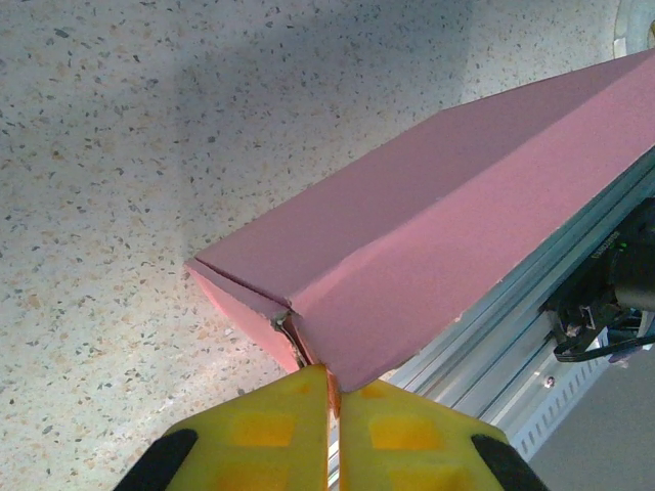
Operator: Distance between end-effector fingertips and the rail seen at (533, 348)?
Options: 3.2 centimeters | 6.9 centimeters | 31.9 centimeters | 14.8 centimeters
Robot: 31.9 centimeters
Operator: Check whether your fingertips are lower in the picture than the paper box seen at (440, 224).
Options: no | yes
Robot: yes
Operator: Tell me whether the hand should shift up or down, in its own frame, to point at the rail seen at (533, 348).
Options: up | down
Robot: down
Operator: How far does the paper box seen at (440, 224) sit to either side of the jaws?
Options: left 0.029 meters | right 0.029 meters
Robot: right 0.029 meters
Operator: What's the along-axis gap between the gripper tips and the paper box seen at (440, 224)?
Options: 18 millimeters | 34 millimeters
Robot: 34 millimeters
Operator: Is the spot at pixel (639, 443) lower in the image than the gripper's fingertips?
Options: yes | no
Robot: yes
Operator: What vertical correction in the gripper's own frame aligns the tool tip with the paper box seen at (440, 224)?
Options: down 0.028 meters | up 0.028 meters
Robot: up 0.028 meters
